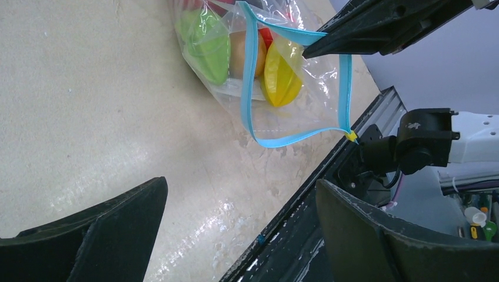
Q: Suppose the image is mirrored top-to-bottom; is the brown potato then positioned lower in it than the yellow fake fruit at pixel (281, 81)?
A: yes
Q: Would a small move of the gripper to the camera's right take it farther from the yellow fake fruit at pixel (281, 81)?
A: no
